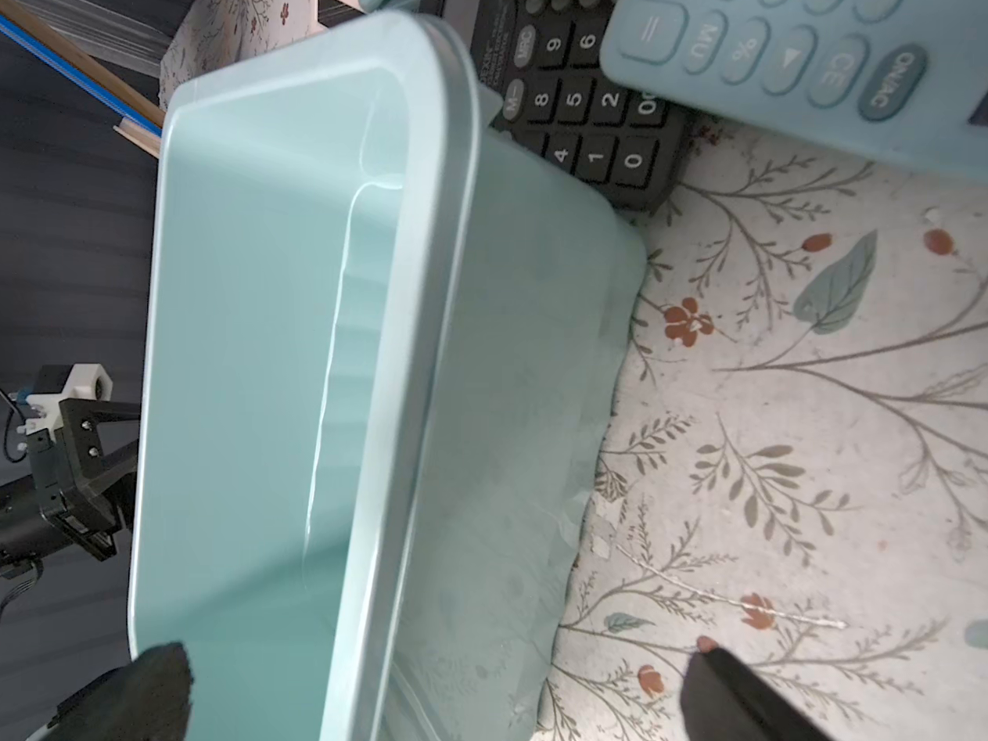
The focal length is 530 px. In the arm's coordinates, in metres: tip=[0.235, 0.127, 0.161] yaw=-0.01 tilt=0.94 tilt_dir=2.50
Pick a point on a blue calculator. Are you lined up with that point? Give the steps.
Blue calculator: at (977, 46)
Going straight down, the gripper lands at: (747, 531)
Offset right in the picture: about 0.065 m
Offset up in the picture: about 0.132 m
Picture right, in the arm's axes = (cos(yaw), sin(yaw)) = (cos(-0.01), sin(-0.01)) = (1.000, -0.010)
Picture up, in the arm's axes = (-sin(yaw), cos(yaw)) = (0.010, 1.000)
Move = offset right * picture right + offset up * picture up = 0.065 * (1.000, -0.010) + 0.132 * (0.010, 1.000) = (0.066, 0.131) m
Target = tip + move = (0.235, 0.127) + (0.066, 0.131) = (0.301, 0.258) m
Distance to move = sqrt(0.066^2 + 0.131^2) = 0.147 m
Lined up (within 0.02 m)? 0.147 >= 0.02, so no
